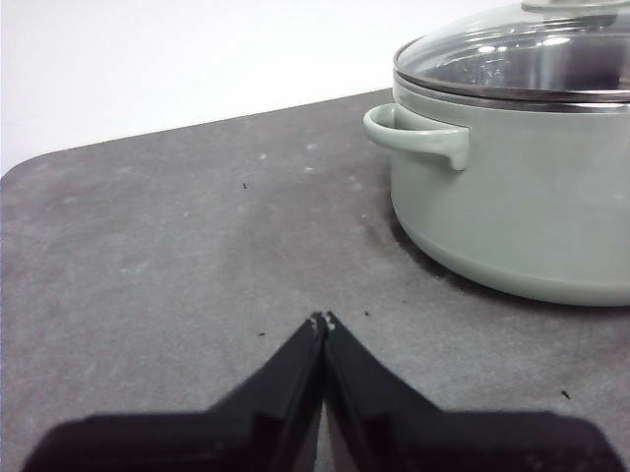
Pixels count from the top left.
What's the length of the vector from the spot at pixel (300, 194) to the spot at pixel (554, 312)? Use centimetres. 27.4 centimetres.
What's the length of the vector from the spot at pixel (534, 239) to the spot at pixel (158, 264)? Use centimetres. 30.2 centimetres.
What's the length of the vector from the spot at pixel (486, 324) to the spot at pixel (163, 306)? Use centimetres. 23.5 centimetres.
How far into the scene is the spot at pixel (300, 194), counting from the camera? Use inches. 18.8 inches.
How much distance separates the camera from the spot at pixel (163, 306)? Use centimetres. 34.6 centimetres.
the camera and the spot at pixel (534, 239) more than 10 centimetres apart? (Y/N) Y.
